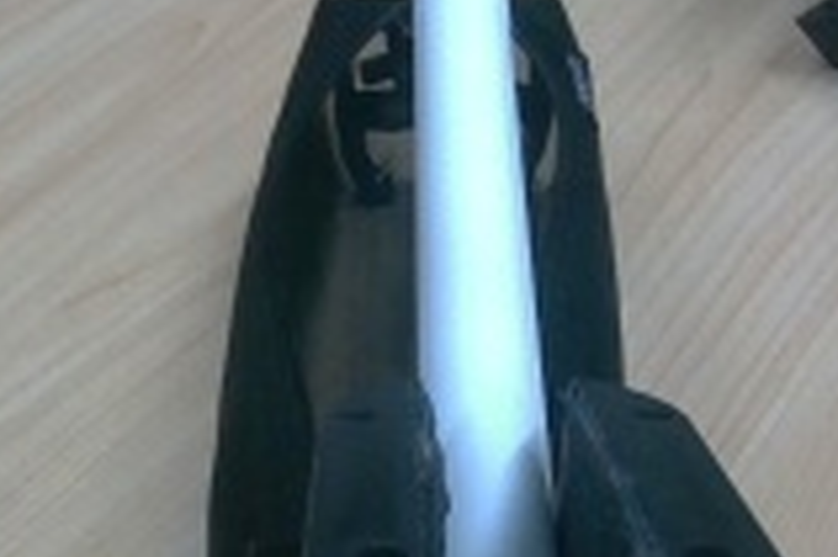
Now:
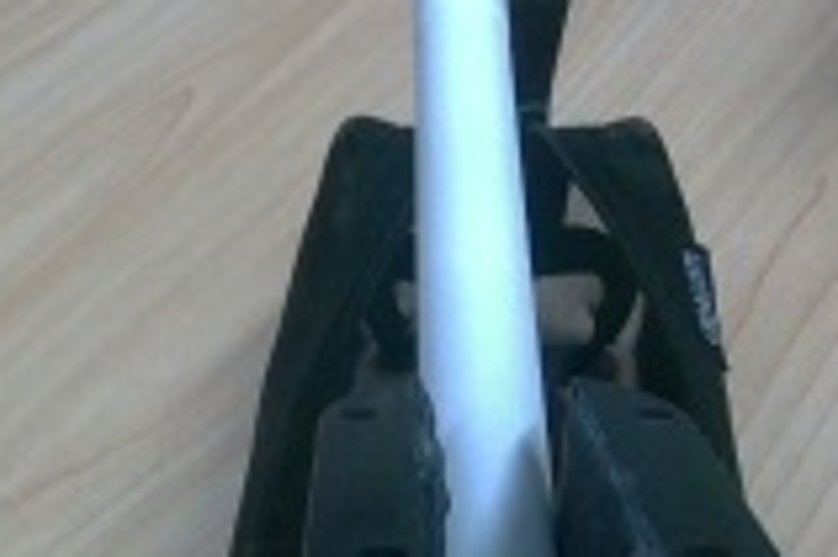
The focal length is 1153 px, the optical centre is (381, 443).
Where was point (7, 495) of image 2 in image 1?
[66, 299]
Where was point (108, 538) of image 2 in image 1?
[146, 324]
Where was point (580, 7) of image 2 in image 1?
out of view
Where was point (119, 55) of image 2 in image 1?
out of view
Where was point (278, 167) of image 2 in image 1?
[274, 73]
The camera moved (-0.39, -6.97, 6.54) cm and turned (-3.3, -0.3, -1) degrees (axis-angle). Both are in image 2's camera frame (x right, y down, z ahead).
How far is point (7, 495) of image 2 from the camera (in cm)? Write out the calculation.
Match in image 1: (66, 299)
Lens distortion: small
Without the rotation = (66, 299) rotated by (3.3, 0.3, 1) degrees = (73, 226)
Disparity in y = 226 - 495 = -269 px
Pixels from centre = 226 - 443 = -217 px
Depth = (focal length * move down - pixels from centre * move ahead) / disparity = (1153 * (-6.97) - (-217) * 6.54) / (-269) = (-8036.41 - (-1419.18)) / (-269) = -6617.23 / (-269) = 24.6 cm
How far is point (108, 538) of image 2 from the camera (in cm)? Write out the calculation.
Match in image 1: (146, 324)
Lens distortion: small
Without the rotation = (146, 324) rotated by (3.3, 0.3, 1) degrees = (153, 252)
Disparity in y = 252 - 538 = -286 px
Pixels from centre = 252 - 443 = -191 px
Depth = (focal length * move down - pixels from centre * move ahead) / disparity = (1153 * (-6.97) - (-191) * 6.54) / (-286) = (-8036.41 - (-1249.14)) / (-286) = -6787.27 / (-286) = 23.7 cm
